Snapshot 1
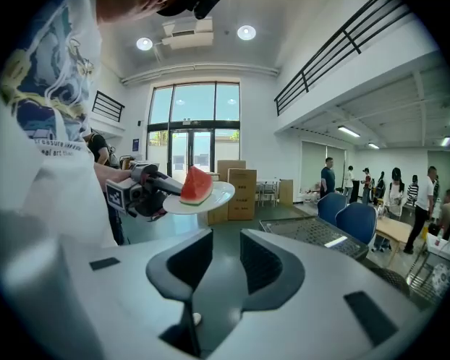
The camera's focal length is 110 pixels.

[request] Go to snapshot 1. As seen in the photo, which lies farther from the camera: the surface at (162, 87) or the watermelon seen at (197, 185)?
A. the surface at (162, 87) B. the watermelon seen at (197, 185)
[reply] A.
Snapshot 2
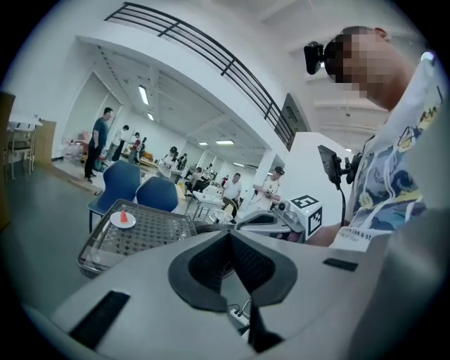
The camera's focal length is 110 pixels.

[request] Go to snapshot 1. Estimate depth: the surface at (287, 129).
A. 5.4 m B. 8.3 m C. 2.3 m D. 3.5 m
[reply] D.
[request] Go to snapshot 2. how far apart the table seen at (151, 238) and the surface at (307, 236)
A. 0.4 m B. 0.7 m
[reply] B.
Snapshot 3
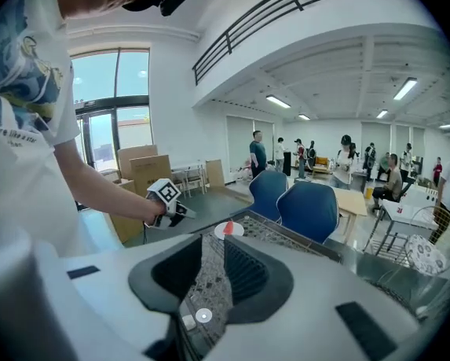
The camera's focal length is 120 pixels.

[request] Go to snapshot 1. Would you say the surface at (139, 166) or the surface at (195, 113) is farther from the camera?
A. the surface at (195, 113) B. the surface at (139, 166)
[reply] A.
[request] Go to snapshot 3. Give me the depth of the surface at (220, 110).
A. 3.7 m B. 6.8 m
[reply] A.
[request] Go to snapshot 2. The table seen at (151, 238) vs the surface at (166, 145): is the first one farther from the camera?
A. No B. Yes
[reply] A.
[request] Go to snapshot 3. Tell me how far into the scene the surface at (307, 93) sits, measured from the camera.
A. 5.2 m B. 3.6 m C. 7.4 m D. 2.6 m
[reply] D.
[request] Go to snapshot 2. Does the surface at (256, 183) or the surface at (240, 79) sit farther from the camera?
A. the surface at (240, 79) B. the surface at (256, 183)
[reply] B.
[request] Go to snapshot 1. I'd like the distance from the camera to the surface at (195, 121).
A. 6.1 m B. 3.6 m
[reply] B.
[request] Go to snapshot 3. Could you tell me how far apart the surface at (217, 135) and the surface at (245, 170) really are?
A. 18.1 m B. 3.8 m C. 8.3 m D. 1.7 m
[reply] D.
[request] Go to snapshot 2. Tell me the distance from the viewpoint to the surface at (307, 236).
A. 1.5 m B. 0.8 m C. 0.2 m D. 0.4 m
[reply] C.
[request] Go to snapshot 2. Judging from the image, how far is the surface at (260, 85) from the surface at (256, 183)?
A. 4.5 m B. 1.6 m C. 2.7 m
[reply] C.
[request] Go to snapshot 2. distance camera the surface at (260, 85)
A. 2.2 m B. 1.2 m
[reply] A.
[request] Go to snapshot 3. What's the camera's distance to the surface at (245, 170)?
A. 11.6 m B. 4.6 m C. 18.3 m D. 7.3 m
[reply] B.
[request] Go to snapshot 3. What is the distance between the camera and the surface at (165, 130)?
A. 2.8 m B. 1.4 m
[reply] A.
